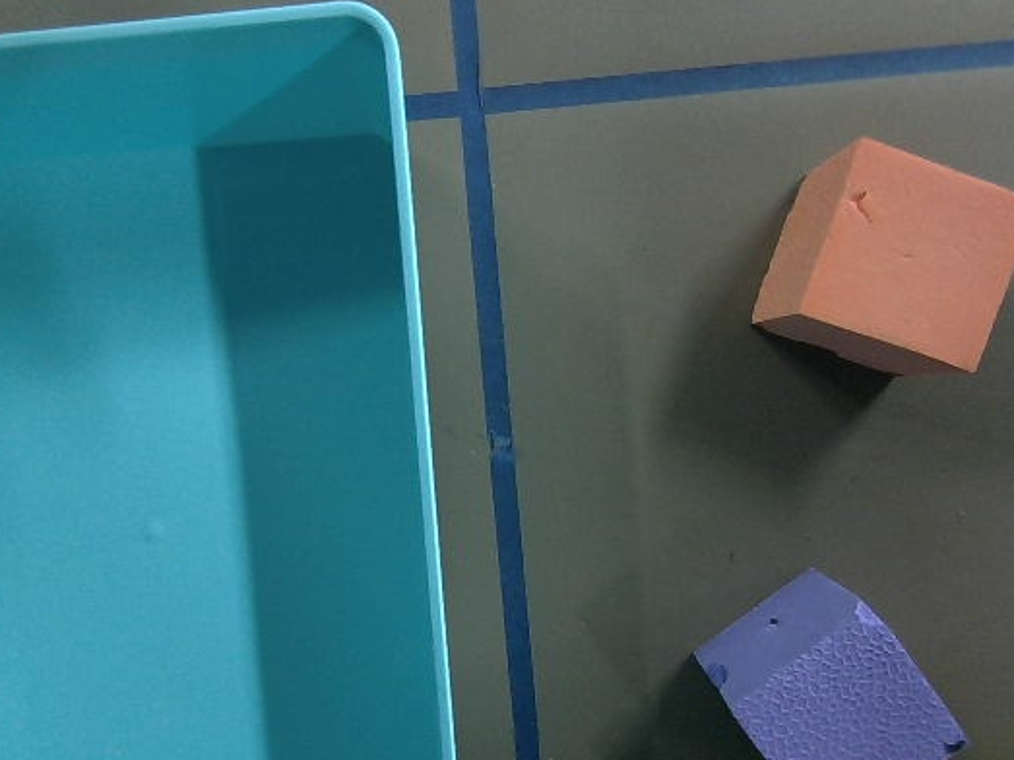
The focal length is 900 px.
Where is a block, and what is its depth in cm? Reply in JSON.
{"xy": [898, 253], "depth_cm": 29.8}
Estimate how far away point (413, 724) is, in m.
0.37
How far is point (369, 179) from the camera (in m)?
0.35
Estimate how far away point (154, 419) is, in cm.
36.2
